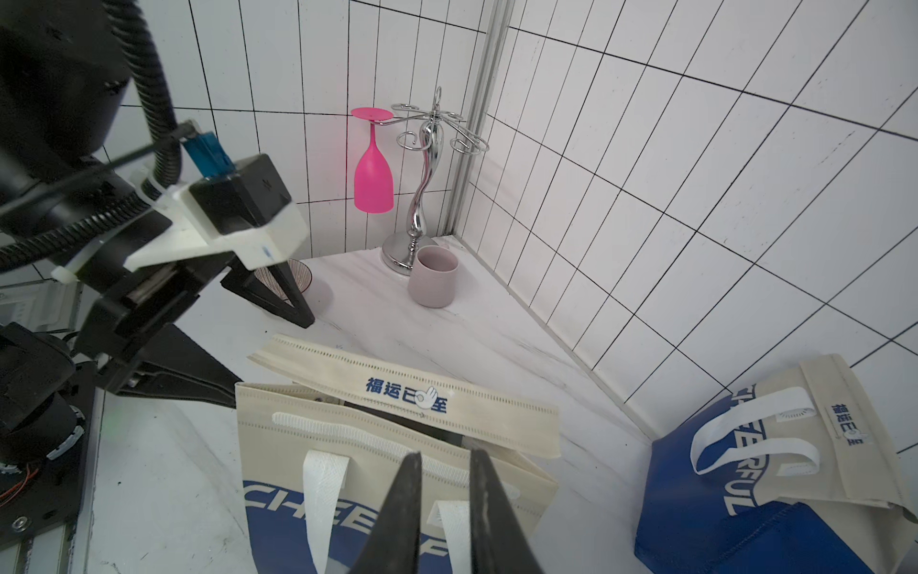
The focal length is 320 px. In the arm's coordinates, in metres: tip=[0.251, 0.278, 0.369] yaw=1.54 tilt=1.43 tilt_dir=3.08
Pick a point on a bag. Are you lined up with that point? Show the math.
Bag: at (330, 435)
Spot straight below the gripper: below the image
Error right in the image: about -0.054 m
Error up in the image: about 0.065 m
Image right, in the arm's axes = (cos(yaw), sin(yaw)) = (cos(1.54), sin(1.54)) = (0.031, 1.000)
Image up, in the arm's axes = (-sin(yaw), cos(yaw)) = (-1.000, 0.031)
Move = error right * image right + error up * image up = -0.054 * (0.031, 1.000) + 0.065 * (-1.000, 0.031) = (-0.067, -0.052) m
New position = tip + move = (0.251, 0.278) + (-0.067, -0.052) = (0.184, 0.226) m
Length of the move = sqrt((-0.067)^2 + (-0.052)^2) = 0.085 m
Lined up (within 0.02 m)? 0.085 >= 0.02, so no
